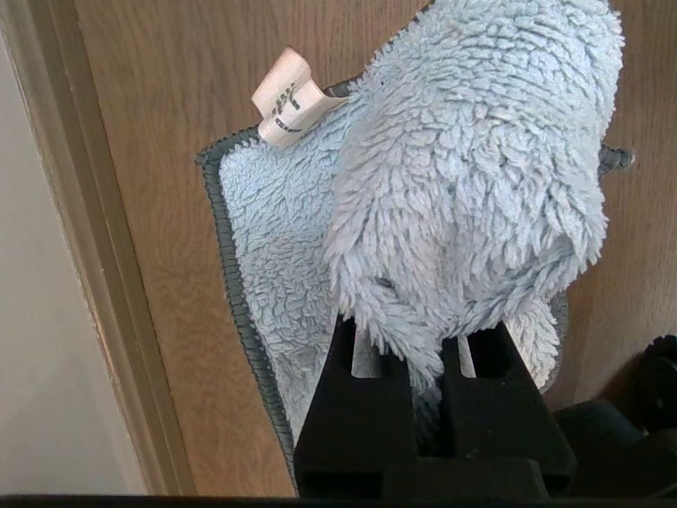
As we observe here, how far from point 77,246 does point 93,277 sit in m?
0.037

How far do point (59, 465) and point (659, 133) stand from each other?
0.657m

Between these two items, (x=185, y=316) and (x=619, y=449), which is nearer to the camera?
(x=619, y=449)

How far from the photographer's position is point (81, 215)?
1.550 ft

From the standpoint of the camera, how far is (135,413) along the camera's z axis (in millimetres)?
552

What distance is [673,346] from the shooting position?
431 millimetres

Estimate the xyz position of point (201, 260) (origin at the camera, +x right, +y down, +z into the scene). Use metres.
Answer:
(-0.152, 0.008, 0.523)

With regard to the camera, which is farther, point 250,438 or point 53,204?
point 250,438

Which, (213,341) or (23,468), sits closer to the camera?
(23,468)

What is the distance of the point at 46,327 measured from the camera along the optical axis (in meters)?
0.441

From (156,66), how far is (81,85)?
7.4 centimetres

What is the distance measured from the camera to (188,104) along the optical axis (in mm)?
460

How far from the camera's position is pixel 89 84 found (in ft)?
1.505

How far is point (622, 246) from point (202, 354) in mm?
495

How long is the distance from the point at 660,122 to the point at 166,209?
1.648 feet

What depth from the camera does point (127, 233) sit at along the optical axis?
1.699 feet

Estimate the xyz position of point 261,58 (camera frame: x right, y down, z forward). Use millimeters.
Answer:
(-70, -182, 435)

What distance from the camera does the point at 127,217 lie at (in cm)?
51.2

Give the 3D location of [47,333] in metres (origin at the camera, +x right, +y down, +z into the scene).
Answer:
(-0.270, 0.074, 0.442)

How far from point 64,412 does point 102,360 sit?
0.209ft

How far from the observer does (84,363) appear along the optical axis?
1.590 feet
